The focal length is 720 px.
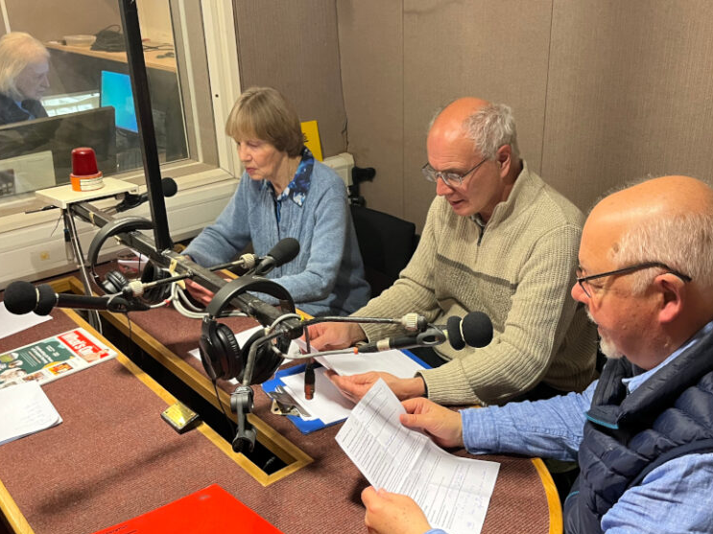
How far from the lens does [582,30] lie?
2.31 metres

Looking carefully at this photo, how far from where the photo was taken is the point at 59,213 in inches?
101

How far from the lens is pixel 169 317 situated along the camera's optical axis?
217cm

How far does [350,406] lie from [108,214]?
0.97 m

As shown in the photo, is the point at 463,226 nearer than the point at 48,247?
Yes

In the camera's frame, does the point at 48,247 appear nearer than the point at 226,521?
No

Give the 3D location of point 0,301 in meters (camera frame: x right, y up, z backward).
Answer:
(-1.15, -0.11, -2.36)

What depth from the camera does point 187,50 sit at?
2.94 meters

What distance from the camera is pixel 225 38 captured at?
2869 mm

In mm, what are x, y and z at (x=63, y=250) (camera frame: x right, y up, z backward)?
(-1021, 56, -2543)

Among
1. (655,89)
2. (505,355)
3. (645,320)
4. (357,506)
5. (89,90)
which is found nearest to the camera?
(645,320)

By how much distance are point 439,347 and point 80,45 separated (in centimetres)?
171

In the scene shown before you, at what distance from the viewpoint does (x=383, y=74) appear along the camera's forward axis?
3.08 meters

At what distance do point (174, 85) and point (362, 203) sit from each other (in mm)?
982

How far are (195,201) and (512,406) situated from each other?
1.71 m

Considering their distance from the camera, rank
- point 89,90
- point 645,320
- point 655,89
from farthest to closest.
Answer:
point 89,90, point 655,89, point 645,320

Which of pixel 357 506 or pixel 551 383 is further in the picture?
pixel 551 383

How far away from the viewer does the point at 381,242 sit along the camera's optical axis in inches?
103

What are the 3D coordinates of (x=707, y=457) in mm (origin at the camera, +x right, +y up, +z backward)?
(464, -252, -929)

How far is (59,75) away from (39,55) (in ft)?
0.33

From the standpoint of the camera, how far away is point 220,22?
2.85m

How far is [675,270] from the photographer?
1.06m

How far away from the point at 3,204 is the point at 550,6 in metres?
2.01
